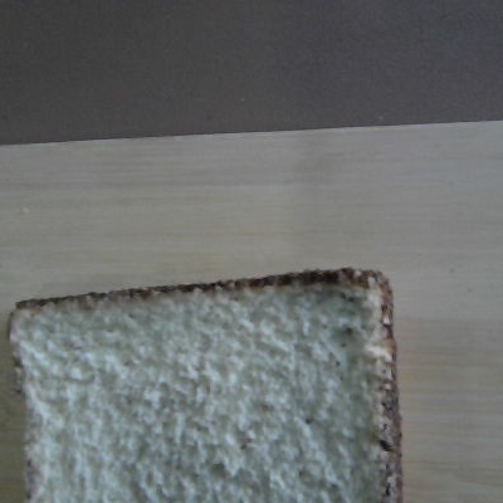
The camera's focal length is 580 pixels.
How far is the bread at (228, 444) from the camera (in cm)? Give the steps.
Real size ~ 11.3 cm
Edge pixels: (27, 458), (398, 434)
Apparent size = sqrt((398 - 27)**2 + (458 - 434)**2) = 372 px
Depth = focal length * real size / apparent size = 580 * 11.3 / 372 = 17.6 cm
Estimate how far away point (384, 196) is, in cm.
17.0
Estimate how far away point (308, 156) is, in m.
0.176
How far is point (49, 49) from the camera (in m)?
0.205
